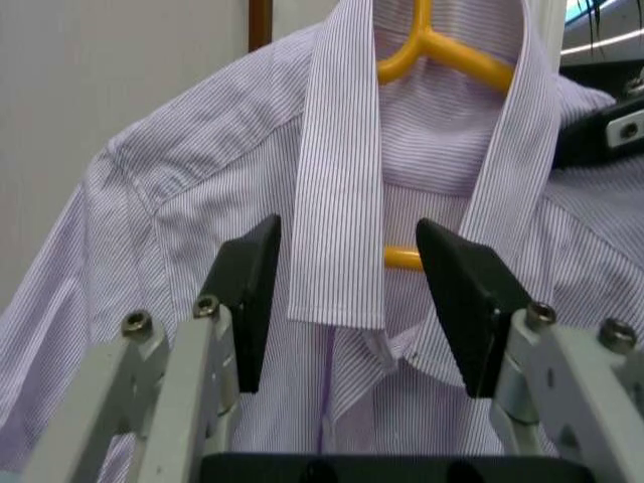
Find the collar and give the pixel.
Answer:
[342, 201]

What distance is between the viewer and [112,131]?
1.600ft
